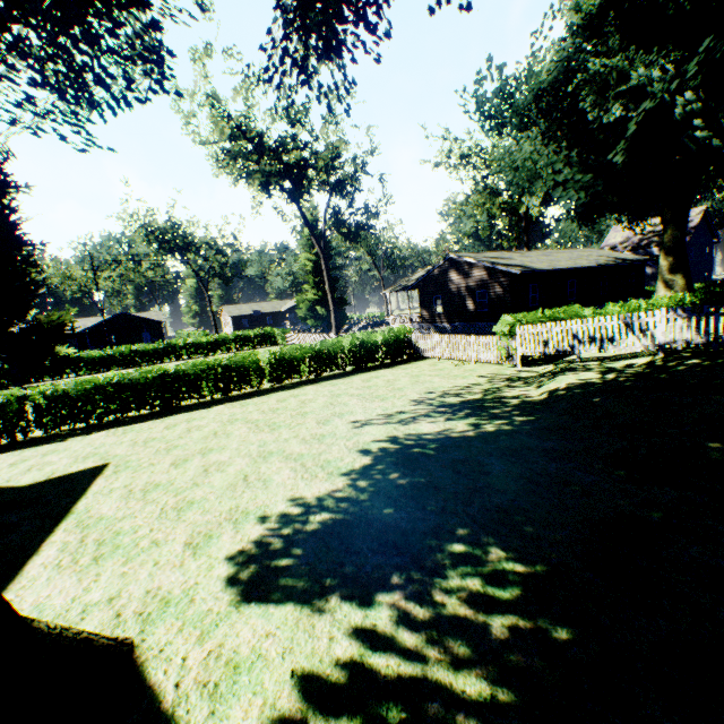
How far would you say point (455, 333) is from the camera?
3309cm

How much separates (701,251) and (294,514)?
68.1m

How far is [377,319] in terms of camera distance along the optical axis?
71750 mm

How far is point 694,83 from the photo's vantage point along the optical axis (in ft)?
51.9

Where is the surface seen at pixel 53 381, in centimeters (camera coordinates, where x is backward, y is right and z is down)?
(-3111, -2649, 170)

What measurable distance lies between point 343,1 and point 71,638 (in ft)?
43.1

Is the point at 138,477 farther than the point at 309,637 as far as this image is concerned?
Yes

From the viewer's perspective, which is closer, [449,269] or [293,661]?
[293,661]

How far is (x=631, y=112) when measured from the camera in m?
16.5

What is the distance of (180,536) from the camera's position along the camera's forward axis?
232 inches

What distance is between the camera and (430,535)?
5.21 m

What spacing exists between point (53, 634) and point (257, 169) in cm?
3540

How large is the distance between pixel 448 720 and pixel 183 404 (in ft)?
51.3

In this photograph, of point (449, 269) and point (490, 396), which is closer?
point (490, 396)

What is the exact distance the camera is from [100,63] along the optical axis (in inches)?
247

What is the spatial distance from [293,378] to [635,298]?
35.2 metres

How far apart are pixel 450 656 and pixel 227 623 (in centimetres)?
245

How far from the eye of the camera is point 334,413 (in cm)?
1190

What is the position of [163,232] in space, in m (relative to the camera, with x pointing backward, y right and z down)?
(-51.94, -28.48, -18.58)

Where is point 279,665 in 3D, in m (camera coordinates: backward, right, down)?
(-3.53, -0.80, 2.96)

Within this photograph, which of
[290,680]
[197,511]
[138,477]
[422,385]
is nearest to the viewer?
[290,680]

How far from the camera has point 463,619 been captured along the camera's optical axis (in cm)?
380

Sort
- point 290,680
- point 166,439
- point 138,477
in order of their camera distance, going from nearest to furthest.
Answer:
1. point 290,680
2. point 138,477
3. point 166,439
